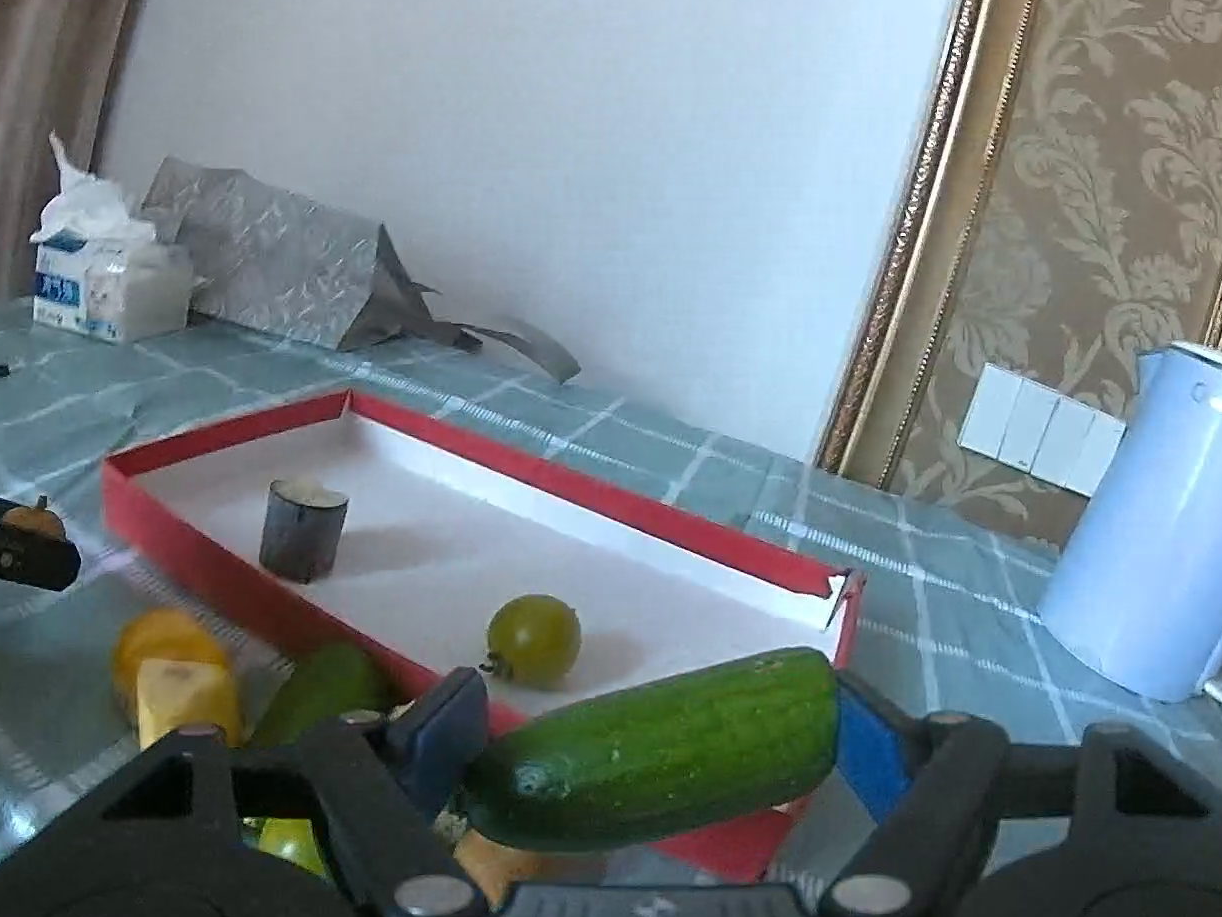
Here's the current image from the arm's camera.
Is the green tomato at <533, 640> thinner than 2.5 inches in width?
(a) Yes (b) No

a

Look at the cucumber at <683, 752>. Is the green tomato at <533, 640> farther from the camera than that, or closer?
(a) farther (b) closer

a

